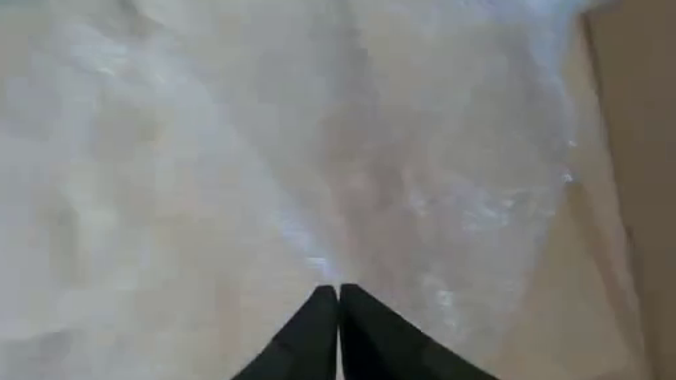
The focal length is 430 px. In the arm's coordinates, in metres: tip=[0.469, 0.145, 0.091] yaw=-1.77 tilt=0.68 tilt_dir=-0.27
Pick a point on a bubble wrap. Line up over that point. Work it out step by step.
Bubble wrap: pixel (318, 165)
Going straight down, the gripper lands at: (315, 339)
Error right in the picture: about 0.002 m
Error up in the picture: about 0.091 m
Picture right, in the arm's axes = (cos(yaw), sin(yaw)) = (cos(-1.77), sin(-1.77)) = (-0.198, -0.980)
Picture up, in the arm's axes = (-sin(yaw), cos(yaw)) = (0.980, -0.198)
Move = error right * picture right + error up * picture up = 0.002 * (-0.198, -0.980) + 0.091 * (0.980, -0.198) = (0.089, -0.020) m
Goal = tip + move = (0.469, 0.145) + (0.089, -0.020) = (0.558, 0.125) m
Length of the move = sqrt(0.089^2 + (-0.020)^2) = 0.091 m
Lined up to begin with (within 0.02 m)? 0.091 >= 0.02, so no
